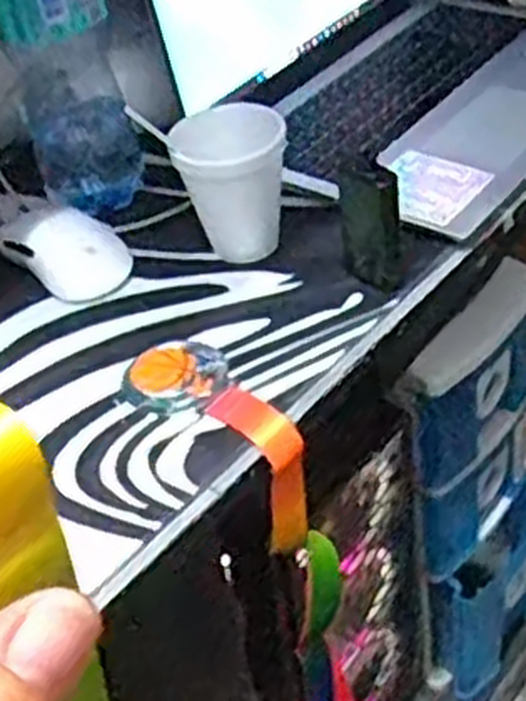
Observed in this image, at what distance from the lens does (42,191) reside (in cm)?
77.2

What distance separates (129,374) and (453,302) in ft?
1.08

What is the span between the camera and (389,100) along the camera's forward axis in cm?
82.2

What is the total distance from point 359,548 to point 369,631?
13.6cm

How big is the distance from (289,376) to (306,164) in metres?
0.24

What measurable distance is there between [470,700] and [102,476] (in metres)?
0.65

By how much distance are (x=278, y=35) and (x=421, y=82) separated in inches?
5.33

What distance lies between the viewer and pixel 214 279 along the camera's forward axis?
2.229ft

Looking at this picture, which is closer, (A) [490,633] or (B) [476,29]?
(B) [476,29]

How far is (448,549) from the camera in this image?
92.4 centimetres

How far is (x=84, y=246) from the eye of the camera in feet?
2.27

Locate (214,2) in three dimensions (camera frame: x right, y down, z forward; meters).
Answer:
(-0.043, -0.304, 0.846)

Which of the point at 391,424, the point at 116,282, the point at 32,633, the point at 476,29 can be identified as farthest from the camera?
the point at 476,29

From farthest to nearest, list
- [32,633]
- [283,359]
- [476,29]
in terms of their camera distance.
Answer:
[476,29]
[283,359]
[32,633]

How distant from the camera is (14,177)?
78.6 cm

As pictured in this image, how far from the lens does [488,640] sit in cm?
104.6

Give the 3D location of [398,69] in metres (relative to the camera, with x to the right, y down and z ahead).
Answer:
(0.120, -0.249, 0.860)

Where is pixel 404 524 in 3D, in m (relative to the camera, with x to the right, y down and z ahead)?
(0.123, 0.150, 0.873)

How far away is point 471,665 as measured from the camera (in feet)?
3.42

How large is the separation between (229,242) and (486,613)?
54.6 centimetres

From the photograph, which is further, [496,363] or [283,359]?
[496,363]

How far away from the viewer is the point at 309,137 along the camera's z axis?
79.5 cm

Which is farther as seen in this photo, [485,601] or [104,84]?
[485,601]
